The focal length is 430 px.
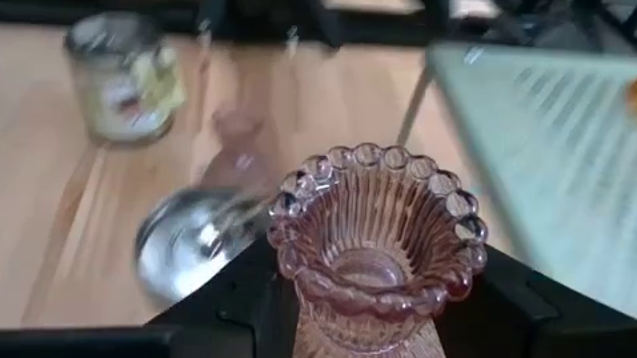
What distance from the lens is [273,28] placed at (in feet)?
1.788

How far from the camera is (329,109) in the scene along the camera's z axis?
47.2 centimetres

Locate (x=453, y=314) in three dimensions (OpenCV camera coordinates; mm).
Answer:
(26, 26, 83)

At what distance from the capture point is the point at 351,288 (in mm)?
68

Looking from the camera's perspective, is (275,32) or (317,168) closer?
(317,168)

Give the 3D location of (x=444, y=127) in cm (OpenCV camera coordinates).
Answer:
(14.0, -5.8, 47.5)

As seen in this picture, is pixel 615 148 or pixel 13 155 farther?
pixel 13 155

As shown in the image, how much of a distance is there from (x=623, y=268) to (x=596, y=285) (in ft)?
0.061

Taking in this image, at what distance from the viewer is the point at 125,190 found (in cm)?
36.4

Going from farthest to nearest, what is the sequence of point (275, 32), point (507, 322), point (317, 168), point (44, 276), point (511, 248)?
point (275, 32), point (44, 276), point (511, 248), point (317, 168), point (507, 322)

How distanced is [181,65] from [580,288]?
45.1cm

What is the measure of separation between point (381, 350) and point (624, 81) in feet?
0.987

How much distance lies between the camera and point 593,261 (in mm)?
180

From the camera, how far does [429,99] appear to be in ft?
1.667

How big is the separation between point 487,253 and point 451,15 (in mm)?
212

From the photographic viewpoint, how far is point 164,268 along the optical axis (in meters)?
0.224

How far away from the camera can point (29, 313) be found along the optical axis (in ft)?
0.943
